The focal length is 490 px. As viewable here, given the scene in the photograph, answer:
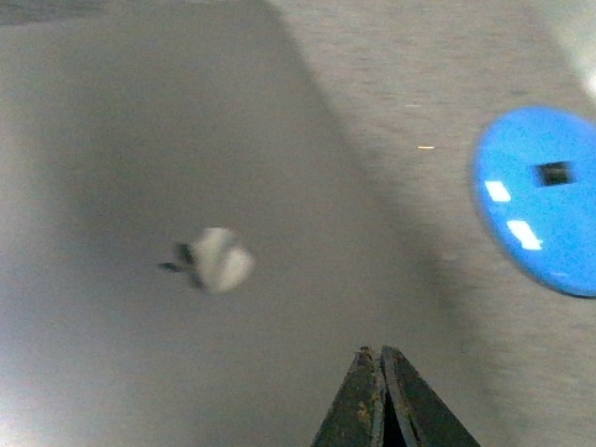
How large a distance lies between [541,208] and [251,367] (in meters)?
0.199

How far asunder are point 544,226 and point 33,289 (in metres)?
0.274

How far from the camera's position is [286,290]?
24.1cm

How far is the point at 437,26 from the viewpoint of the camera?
37.4 centimetres

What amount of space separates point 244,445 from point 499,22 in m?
0.372

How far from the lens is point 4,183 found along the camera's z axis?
0.749ft

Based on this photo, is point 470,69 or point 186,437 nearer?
point 186,437

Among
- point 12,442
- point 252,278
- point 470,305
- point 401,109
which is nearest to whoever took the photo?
point 12,442

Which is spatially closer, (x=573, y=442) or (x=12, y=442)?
(x=12, y=442)

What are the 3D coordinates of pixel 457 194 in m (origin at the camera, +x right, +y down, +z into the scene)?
(0.101, -0.018, 0.307)

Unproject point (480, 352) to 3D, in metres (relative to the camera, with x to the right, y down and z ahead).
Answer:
(0.101, 0.071, 0.262)

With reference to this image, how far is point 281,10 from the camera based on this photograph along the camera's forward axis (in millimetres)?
335

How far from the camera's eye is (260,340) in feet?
0.744

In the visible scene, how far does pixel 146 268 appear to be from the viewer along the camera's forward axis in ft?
0.746

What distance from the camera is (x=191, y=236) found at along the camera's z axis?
240 mm

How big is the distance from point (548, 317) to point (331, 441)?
26.2cm

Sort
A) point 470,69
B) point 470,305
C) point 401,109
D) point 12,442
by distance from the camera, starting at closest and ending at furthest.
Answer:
1. point 12,442
2. point 470,305
3. point 401,109
4. point 470,69

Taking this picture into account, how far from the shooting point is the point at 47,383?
197 millimetres

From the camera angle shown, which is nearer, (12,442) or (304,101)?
(12,442)

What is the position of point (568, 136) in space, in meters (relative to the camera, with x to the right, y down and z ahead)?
(0.183, -0.059, 0.326)

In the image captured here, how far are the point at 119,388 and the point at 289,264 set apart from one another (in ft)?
0.314

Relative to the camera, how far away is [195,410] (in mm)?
206

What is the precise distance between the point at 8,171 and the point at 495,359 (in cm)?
26.3
